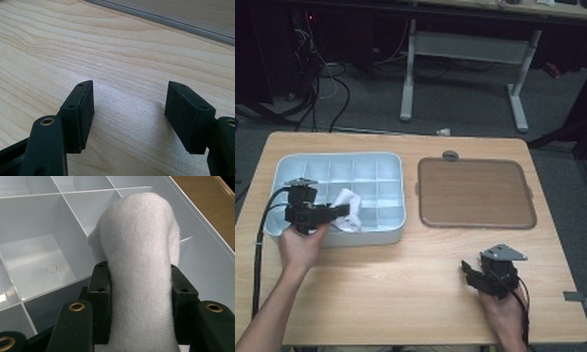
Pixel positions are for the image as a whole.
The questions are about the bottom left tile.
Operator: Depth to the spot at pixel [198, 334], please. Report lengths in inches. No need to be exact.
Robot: Roughly 3in from the viewpoint.
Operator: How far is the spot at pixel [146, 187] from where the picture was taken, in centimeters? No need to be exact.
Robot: Its depth is about 23cm.
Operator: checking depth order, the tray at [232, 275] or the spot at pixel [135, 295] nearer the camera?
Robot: The spot at pixel [135, 295].
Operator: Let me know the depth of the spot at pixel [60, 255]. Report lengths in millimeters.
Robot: About 194mm from the camera.
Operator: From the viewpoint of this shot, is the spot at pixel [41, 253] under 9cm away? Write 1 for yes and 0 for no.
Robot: 0
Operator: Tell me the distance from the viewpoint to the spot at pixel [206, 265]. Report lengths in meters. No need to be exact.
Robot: Approximately 0.21m.
